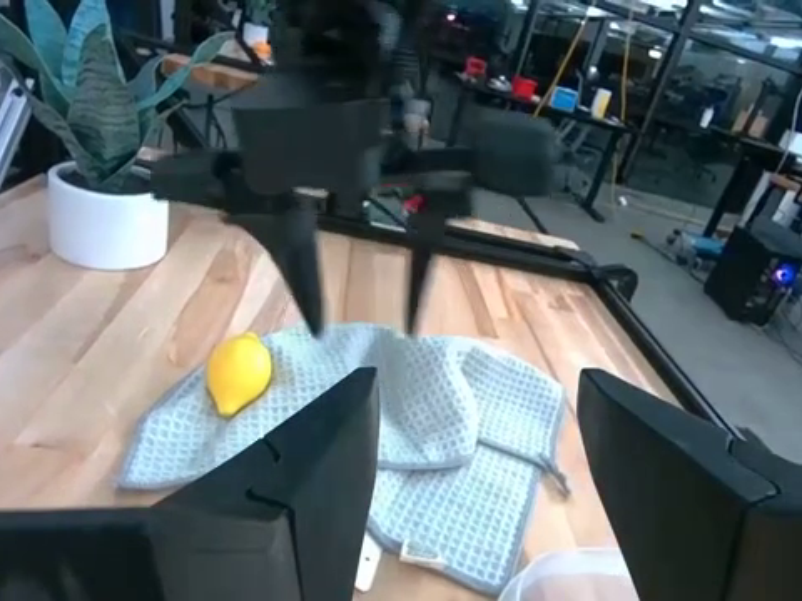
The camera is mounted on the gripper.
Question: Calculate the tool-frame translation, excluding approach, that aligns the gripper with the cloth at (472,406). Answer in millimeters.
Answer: right by 13 mm / down by 174 mm

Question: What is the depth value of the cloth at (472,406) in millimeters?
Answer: 430 mm

